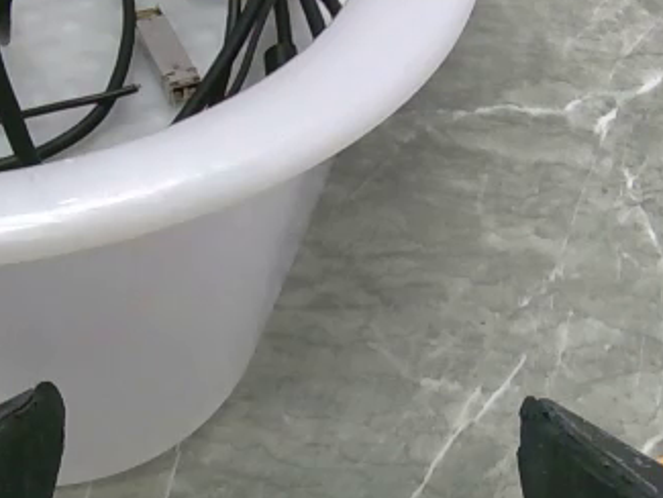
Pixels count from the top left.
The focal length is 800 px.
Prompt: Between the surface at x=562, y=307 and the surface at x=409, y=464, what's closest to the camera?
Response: the surface at x=409, y=464

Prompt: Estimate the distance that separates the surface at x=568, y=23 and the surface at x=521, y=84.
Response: 57 mm

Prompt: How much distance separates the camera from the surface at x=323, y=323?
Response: 268 mm

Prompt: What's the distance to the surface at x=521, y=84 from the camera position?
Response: 361 mm

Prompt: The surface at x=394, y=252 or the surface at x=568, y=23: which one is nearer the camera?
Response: the surface at x=394, y=252

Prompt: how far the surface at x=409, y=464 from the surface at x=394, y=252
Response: 82 mm

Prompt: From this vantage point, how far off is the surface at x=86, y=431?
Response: 204 mm

